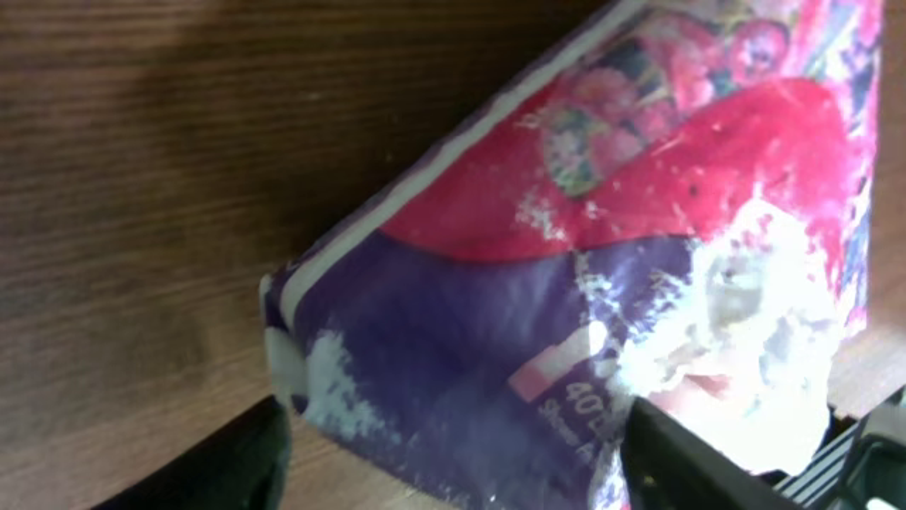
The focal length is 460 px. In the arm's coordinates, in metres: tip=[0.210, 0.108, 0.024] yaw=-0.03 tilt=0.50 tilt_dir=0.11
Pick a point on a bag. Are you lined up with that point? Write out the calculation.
Bag: pixel (605, 257)
Where the gripper would land: (448, 422)
Error right in the picture ≈ 0.028 m
Error up in the picture ≈ 0.036 m
Picture right, in the arm's axes = (cos(yaw), sin(yaw)) = (cos(-0.03), sin(-0.03)) = (1.000, -0.030)
Picture up, in the arm's axes = (-sin(yaw), cos(yaw)) = (0.030, 1.000)
Move = error right · picture right + error up · picture up = 0.028 · (1.000, -0.030) + 0.036 · (0.030, 1.000) = (0.029, 0.035) m
Target = tip + move = (0.210, 0.108) + (0.029, 0.035) = (0.239, 0.143) m
Distance to move = √(0.029² + 0.035²) = 0.045 m
Lined up (within 0.02 m)? 0.045 ≥ 0.02, so no
